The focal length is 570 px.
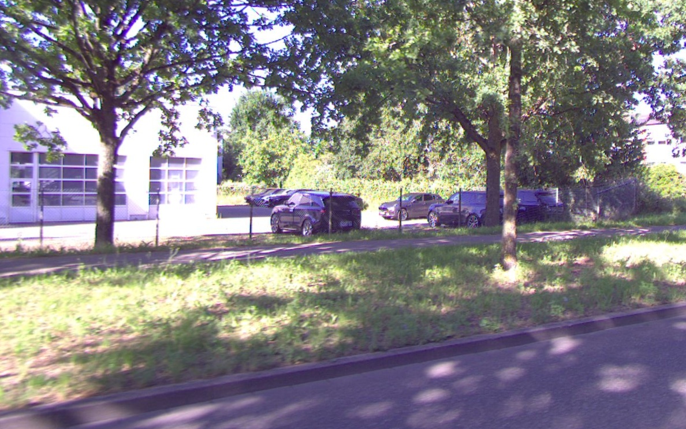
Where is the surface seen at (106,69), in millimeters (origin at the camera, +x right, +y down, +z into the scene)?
(-5537, -3299, 13720)

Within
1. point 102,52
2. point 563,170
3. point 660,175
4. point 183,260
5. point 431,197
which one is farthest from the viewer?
point 660,175

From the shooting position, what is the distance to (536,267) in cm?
921

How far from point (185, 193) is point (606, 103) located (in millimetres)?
30313

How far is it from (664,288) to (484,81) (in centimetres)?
961

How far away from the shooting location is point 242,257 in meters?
9.93

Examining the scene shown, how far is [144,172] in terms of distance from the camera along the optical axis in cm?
3230

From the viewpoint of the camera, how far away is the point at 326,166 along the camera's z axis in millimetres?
55432

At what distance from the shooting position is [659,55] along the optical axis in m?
17.7

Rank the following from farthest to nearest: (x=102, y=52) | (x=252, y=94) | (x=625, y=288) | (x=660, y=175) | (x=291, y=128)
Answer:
(x=252, y=94) → (x=291, y=128) → (x=660, y=175) → (x=102, y=52) → (x=625, y=288)

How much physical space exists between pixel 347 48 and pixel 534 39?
26.0ft

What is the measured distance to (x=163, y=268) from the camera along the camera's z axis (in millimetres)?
8960

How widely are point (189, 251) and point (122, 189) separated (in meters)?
22.7

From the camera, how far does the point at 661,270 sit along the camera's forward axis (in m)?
8.76

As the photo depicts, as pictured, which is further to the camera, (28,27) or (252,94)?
(252,94)

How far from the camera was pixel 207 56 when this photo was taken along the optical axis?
1430cm

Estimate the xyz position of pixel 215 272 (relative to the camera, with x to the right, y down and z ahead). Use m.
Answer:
(-1.85, 0.81, 8.59)

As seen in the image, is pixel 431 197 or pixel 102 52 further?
pixel 431 197

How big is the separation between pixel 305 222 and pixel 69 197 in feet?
58.8

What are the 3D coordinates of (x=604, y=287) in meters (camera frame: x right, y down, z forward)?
(3.39, 0.92, 7.20)

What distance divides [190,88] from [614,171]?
2294 cm

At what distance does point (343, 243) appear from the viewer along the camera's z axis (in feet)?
41.1

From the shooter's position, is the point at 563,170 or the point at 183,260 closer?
the point at 183,260
